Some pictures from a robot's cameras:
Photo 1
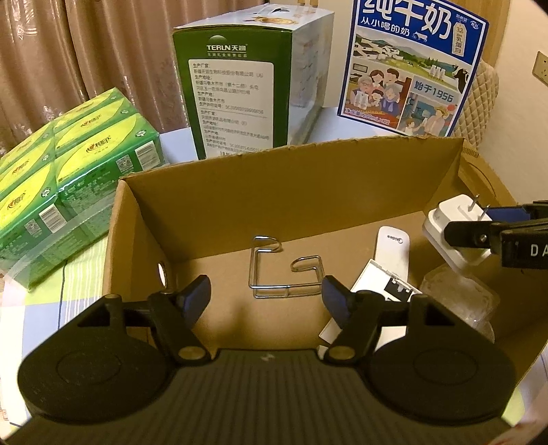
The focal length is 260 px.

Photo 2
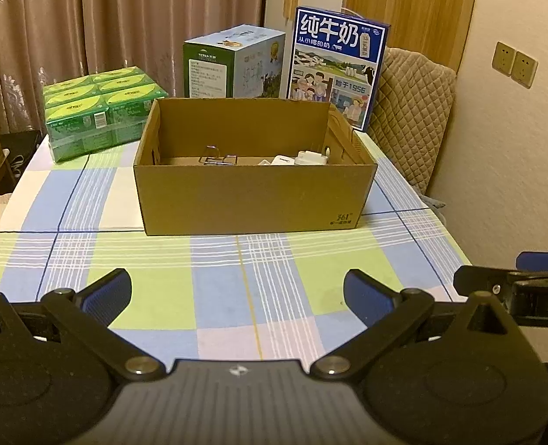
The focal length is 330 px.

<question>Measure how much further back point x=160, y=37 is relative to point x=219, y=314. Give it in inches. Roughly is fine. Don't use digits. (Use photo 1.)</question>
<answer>twenty-four inches</answer>
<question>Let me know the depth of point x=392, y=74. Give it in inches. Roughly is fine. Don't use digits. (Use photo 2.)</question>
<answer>thirty-two inches</answer>
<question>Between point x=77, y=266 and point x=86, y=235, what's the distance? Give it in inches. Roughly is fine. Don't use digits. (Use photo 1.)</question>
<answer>two inches</answer>
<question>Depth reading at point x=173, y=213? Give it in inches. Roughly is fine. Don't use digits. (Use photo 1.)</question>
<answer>eight inches</answer>
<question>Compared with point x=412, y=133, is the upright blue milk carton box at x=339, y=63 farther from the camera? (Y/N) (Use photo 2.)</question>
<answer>N</answer>
